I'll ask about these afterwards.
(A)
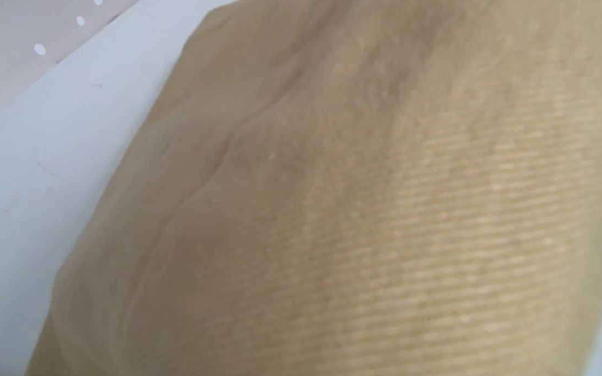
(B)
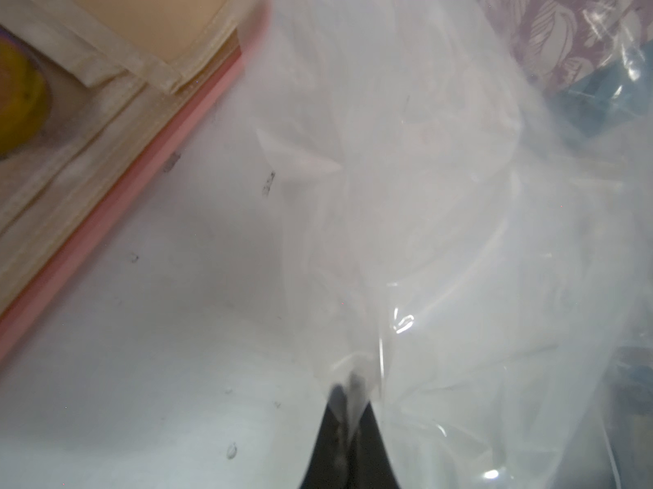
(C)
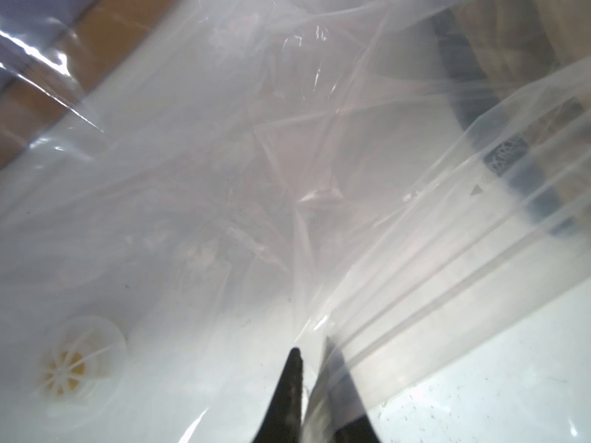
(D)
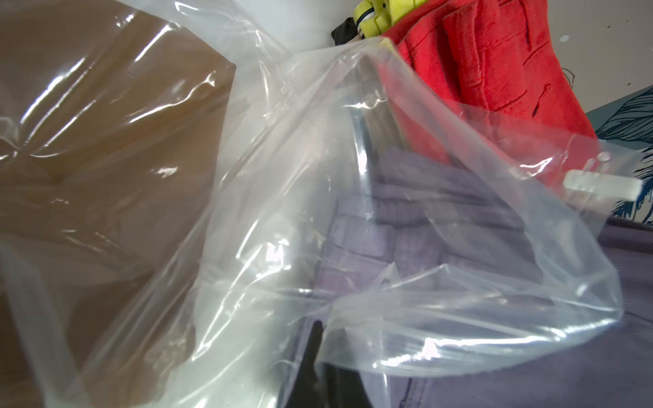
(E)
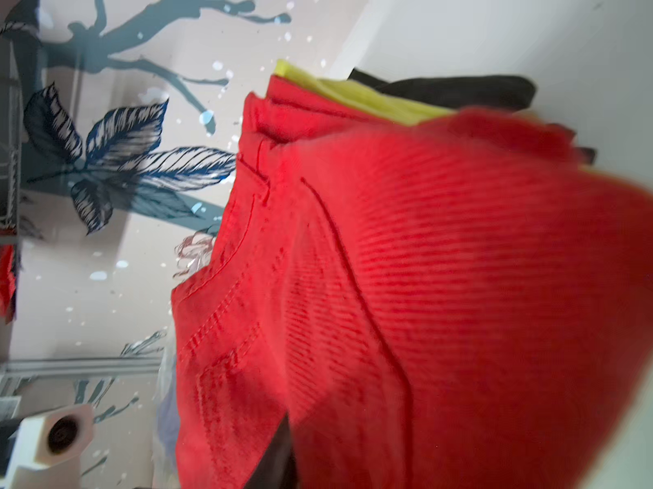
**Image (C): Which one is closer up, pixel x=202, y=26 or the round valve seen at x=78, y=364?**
round valve seen at x=78, y=364

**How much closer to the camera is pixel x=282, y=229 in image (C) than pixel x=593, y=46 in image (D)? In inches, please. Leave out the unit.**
7.7

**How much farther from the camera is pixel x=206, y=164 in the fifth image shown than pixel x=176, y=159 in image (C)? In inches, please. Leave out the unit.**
15.6

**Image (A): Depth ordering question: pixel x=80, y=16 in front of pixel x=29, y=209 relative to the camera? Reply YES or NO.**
NO.

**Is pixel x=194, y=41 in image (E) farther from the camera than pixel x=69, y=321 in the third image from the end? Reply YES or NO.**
YES.

